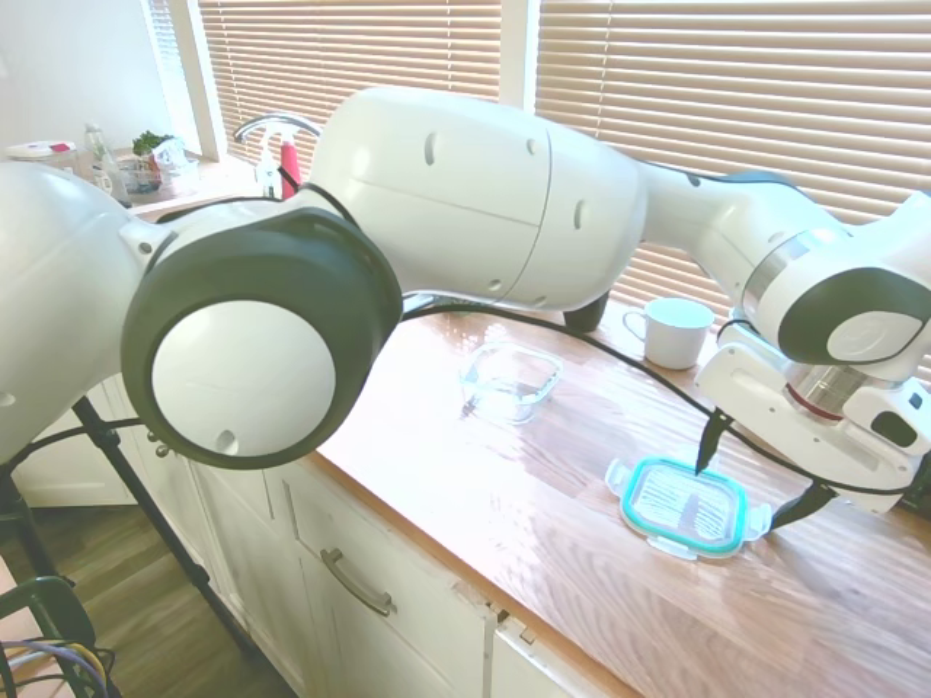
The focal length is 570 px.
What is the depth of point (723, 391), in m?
0.566
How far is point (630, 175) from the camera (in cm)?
30.3
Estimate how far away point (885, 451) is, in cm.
46.3
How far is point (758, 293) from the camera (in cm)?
41.1
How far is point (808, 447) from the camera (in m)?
0.519
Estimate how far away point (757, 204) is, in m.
0.436
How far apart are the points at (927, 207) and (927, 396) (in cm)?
17.4
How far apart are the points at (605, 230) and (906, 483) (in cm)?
37.5
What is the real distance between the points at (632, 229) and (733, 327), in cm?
31.0
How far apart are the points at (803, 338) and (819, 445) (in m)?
0.178
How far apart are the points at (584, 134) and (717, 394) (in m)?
0.368
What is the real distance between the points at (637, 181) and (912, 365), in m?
0.304
